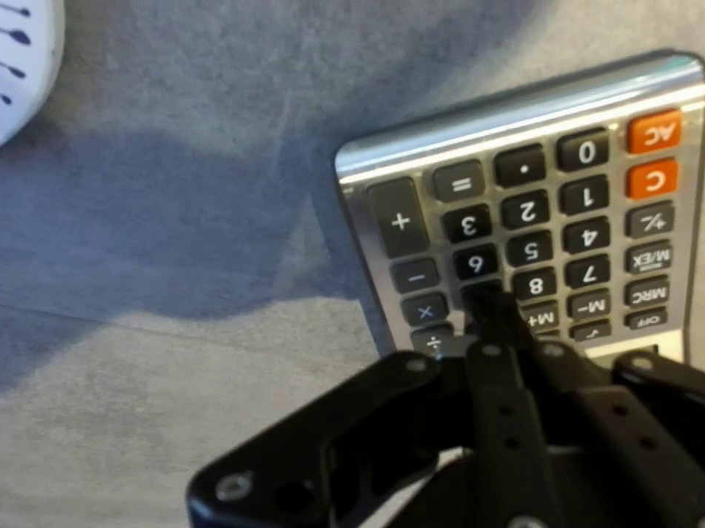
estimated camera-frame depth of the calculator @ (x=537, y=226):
16 centimeters.
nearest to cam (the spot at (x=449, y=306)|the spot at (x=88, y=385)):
The spot at (x=449, y=306).
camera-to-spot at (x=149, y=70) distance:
14 centimeters.
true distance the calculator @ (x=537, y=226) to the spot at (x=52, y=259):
15 centimeters.
